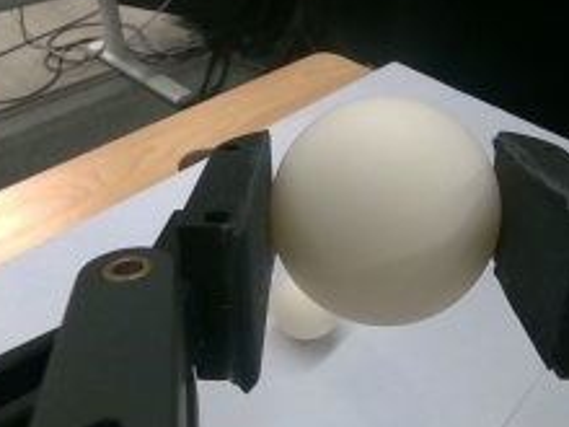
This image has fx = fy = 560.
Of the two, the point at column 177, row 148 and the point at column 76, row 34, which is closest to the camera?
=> the point at column 177, row 148
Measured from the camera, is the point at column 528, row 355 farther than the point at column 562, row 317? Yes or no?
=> yes
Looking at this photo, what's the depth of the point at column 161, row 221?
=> 41.2 cm
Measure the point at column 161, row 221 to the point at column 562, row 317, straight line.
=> 35.5 cm
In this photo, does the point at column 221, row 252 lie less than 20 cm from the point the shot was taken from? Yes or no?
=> yes
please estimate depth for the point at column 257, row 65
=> 206.1 cm
